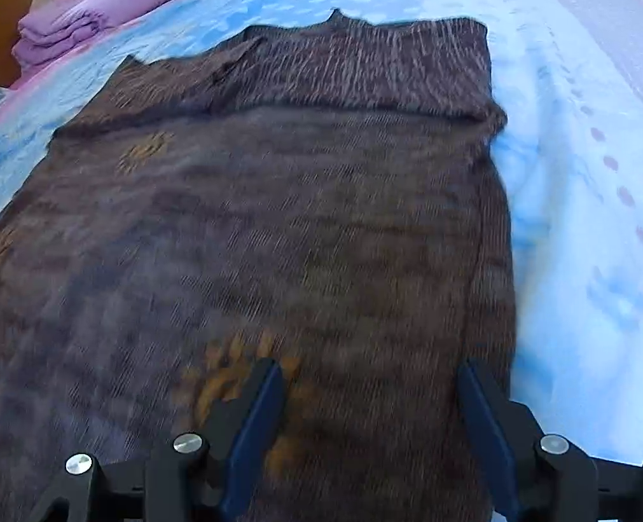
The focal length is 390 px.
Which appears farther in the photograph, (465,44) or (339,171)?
(465,44)

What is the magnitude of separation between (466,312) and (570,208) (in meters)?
0.080

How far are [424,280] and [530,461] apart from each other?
0.086m

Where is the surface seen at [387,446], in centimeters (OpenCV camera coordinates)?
(1.9, 5.7, 10.9)

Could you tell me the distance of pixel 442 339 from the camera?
0.127 meters

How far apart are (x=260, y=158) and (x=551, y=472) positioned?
0.203 metres

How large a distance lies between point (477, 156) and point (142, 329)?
179 mm

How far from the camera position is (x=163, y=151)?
0.844 ft

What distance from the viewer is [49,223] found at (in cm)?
23.8

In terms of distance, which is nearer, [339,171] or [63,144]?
[339,171]

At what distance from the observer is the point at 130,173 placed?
0.822 feet

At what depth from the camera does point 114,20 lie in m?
0.850

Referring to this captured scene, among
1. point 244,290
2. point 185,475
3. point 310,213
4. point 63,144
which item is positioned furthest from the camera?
point 63,144

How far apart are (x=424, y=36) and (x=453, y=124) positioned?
0.488 ft

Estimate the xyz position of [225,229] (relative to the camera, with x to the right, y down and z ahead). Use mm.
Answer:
(-46, -15, 183)

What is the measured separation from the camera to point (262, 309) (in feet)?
0.491

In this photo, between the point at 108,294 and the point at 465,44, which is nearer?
the point at 108,294

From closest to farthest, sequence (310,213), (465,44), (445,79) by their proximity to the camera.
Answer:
(310,213), (445,79), (465,44)

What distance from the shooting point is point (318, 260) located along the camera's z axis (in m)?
0.160

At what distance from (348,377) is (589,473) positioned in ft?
0.273

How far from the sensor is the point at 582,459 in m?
0.059

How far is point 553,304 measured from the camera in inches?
4.97

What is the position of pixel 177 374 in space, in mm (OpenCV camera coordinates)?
(-56, 42, 138)
